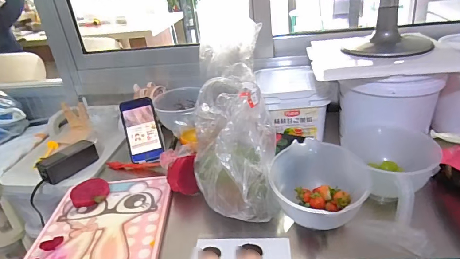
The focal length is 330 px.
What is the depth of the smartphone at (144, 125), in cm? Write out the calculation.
Edges: (134, 99), (150, 161)
True size parallel to the image plane ≈ 15.5 cm
Size in pixels = √((150 − 134)² + (161 − 99)²) = 64 px
Depth = focal length × true size ÷ size in pixels = 330 × 15.5 ÷ 64 = 79.9 cm
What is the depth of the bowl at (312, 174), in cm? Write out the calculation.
Edges: (269, 181), (371, 181)
True size parallel to the image plane ≈ 17.0 cm
Size in pixels = 371 − 269 = 102 px
Depth = focal length × true size ÷ size in pixels = 330 × 17.0 ÷ 102 = 55.0 cm
